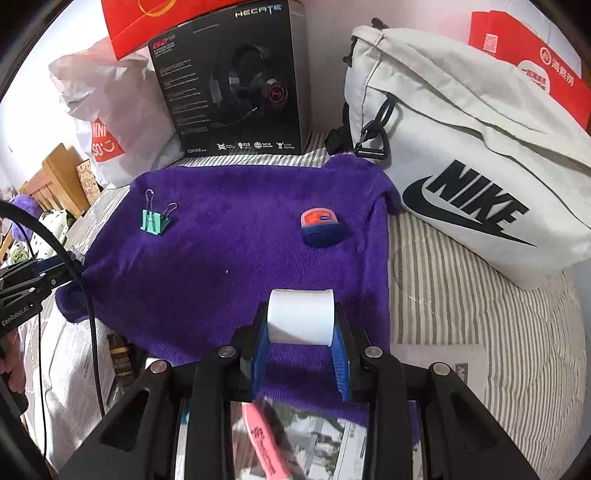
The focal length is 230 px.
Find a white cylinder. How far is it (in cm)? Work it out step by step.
Location: (300, 317)
Edge pixels: (267, 317), (334, 317)
Apparent span = 334 − 267 = 67 px
Physical span ≈ 3.1 cm
Depth = focal length × physical span ÷ apparent span = 230 × 3.1 ÷ 67 = 10.6 cm
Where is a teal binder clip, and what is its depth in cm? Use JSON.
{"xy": [154, 222], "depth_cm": 22.9}
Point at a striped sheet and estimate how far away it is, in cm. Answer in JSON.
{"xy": [448, 297], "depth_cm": 17.1}
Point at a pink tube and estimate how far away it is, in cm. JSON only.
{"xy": [261, 437], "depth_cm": 11.2}
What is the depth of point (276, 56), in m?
0.19
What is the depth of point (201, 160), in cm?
33.1
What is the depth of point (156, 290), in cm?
19.0
